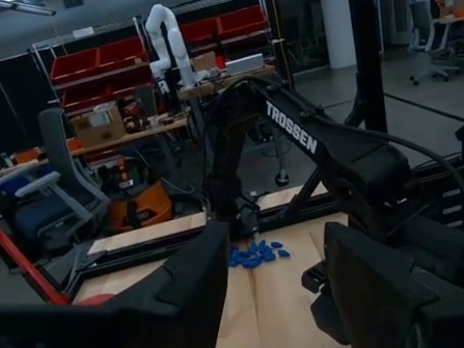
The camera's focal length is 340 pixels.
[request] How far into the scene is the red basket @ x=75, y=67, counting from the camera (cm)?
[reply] The red basket @ x=75, y=67 is at a depth of 402.6 cm.
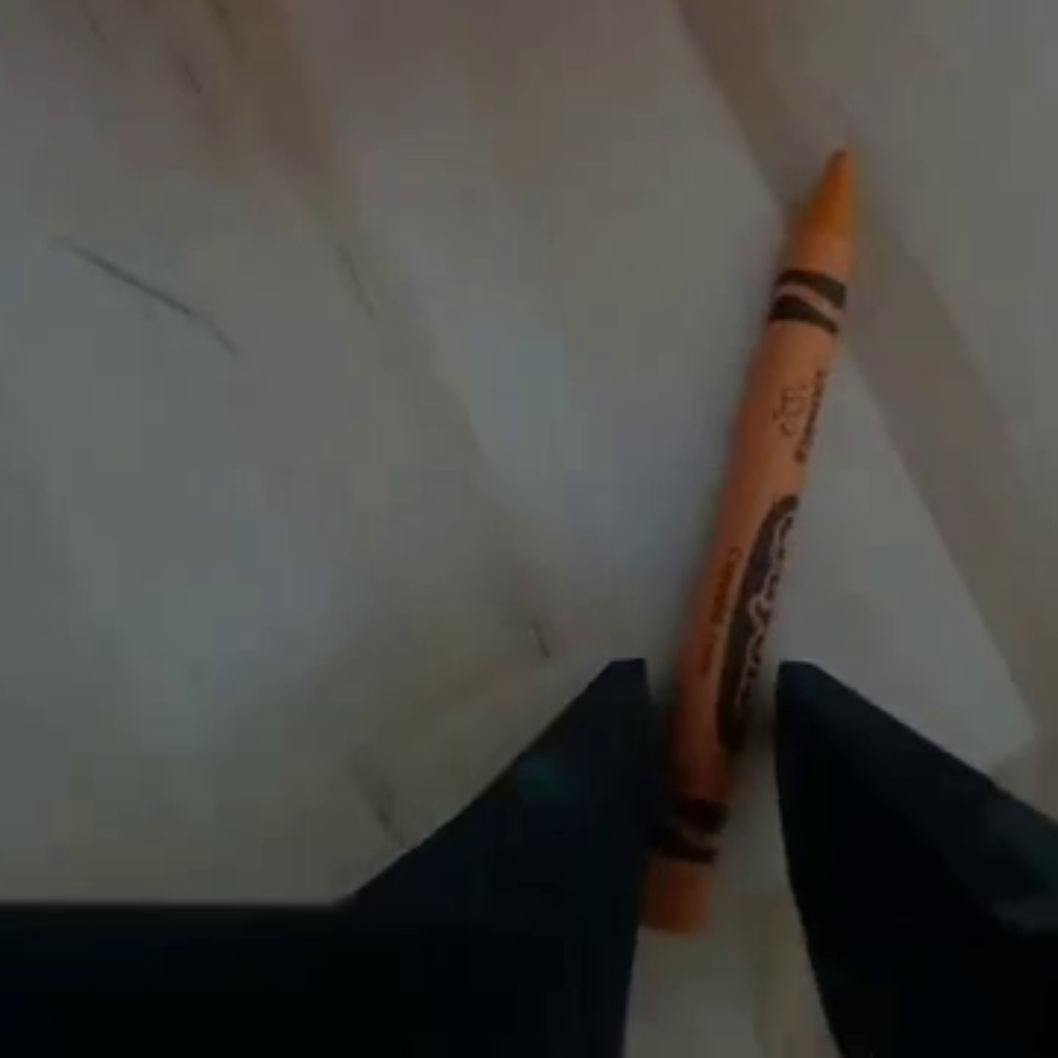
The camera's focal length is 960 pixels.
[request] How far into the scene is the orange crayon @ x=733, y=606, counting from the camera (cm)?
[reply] The orange crayon @ x=733, y=606 is at a depth of 10.3 cm.
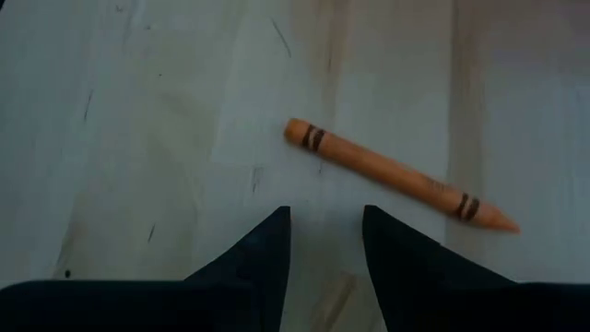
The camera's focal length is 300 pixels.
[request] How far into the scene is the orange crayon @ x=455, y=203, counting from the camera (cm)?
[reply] The orange crayon @ x=455, y=203 is at a depth of 10.3 cm.
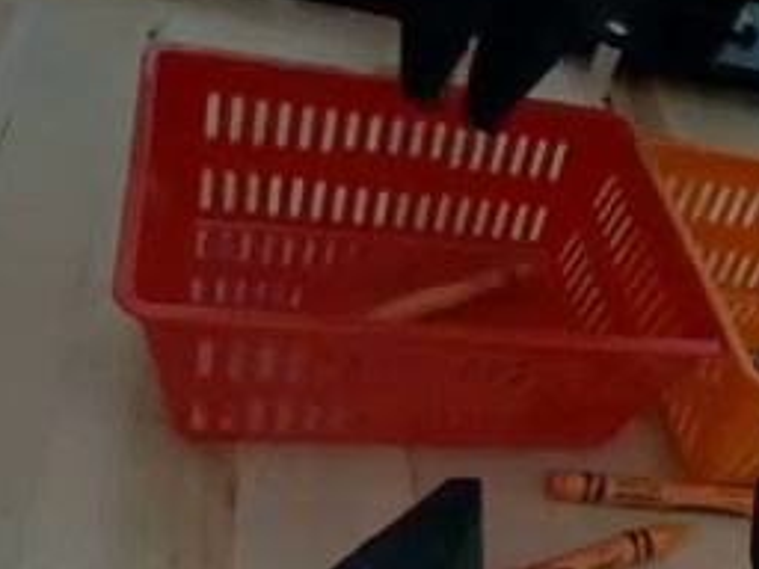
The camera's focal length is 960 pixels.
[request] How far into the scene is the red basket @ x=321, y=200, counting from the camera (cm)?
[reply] The red basket @ x=321, y=200 is at a depth of 31.6 cm.
